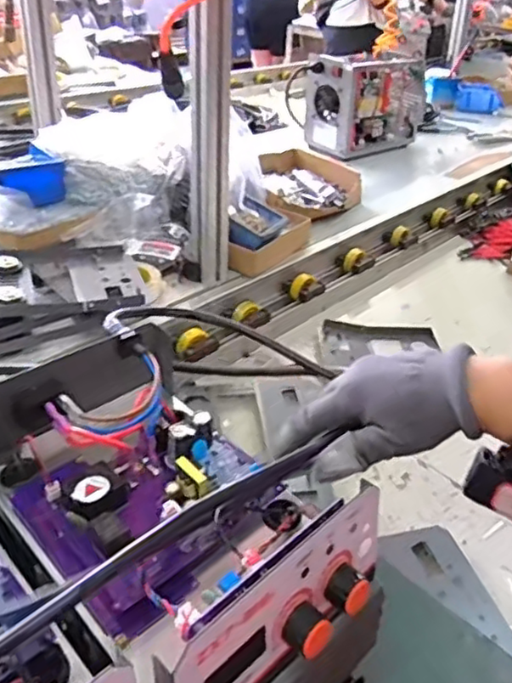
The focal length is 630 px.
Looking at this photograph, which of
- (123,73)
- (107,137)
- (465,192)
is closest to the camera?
(107,137)

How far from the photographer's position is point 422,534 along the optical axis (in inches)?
26.78

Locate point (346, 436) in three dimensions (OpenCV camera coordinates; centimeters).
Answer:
(5.8, 5.7, 40.5)

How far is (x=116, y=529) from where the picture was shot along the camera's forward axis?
40.6cm

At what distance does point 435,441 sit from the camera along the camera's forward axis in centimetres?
39.0

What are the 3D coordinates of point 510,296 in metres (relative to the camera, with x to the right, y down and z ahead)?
(0.459, -0.082, 1.098)

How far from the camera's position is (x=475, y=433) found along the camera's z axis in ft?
1.27

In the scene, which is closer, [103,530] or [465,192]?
[103,530]

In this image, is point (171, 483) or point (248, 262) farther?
point (248, 262)

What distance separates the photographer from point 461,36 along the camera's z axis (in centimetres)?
192.9

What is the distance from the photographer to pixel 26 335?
79.9cm

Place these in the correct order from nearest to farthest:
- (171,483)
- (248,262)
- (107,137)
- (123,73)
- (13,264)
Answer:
(171,483)
(13,264)
(248,262)
(107,137)
(123,73)

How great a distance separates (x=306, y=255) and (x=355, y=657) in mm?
694

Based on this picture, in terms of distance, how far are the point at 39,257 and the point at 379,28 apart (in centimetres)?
219.0

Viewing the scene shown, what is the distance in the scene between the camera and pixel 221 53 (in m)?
0.75

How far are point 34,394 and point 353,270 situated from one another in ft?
2.38

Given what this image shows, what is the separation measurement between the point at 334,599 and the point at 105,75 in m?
1.99

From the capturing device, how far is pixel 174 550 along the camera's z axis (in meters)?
0.41

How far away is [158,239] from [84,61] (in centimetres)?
142.6

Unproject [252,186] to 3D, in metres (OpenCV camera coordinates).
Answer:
(-0.005, -0.274, 1.083)

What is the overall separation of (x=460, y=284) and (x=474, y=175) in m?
0.46

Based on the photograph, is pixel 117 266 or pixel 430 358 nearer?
pixel 430 358

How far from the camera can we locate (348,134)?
1426mm
